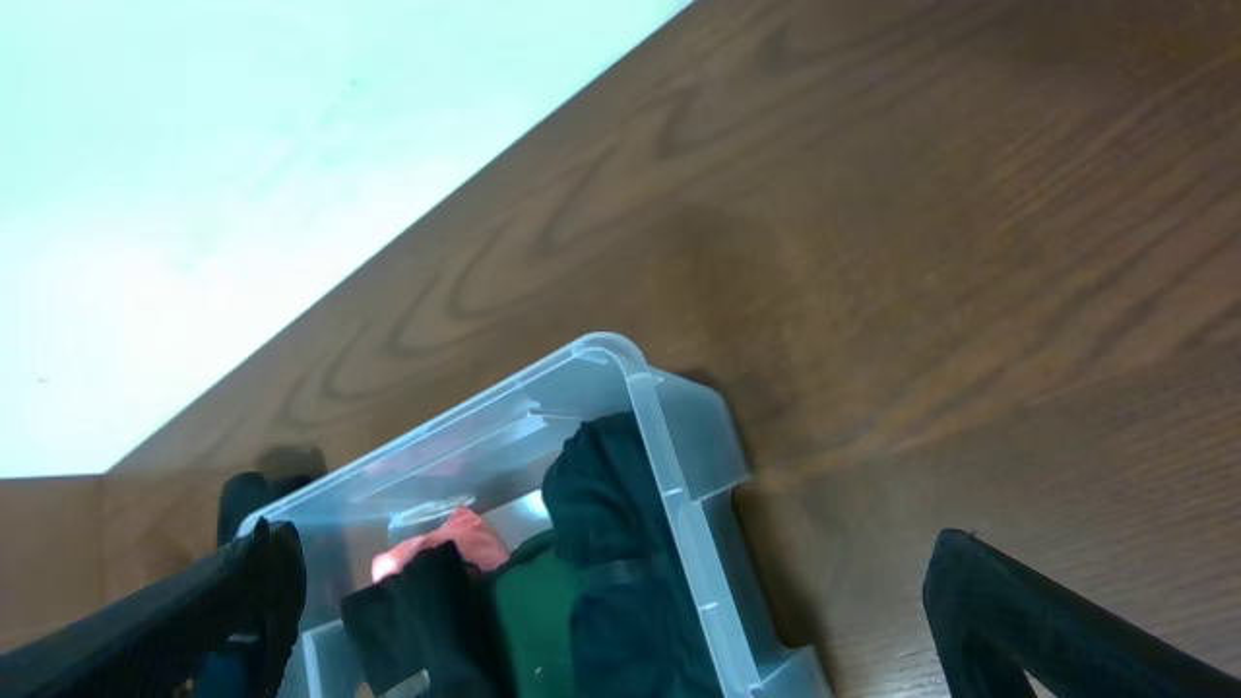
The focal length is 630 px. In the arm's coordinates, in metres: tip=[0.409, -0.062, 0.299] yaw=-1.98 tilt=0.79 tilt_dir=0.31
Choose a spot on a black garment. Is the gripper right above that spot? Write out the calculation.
Black garment: at (415, 619)
Where the gripper would land: (926, 471)
Error right in the picture: about -0.307 m
Error up in the picture: about -0.105 m
Picture right, in the arm's axes = (cos(yaw), sin(yaw)) = (cos(-1.98), sin(-1.98)) = (-0.398, -0.917)
Picture up, in the arm's axes = (-sin(yaw), cos(yaw)) = (0.917, -0.398)
Move = error right * picture right + error up * picture up = -0.307 * (-0.398, -0.917) + (-0.105) * (0.917, -0.398) = (0.026, 0.323) m
Target = tip + move = (0.409, -0.062) + (0.026, 0.323) = (0.435, 0.261) m
Distance to move = sqrt(0.026^2 + 0.323^2) = 0.324 m
Lined up (within 0.02 m)? 0.324 >= 0.02, so no
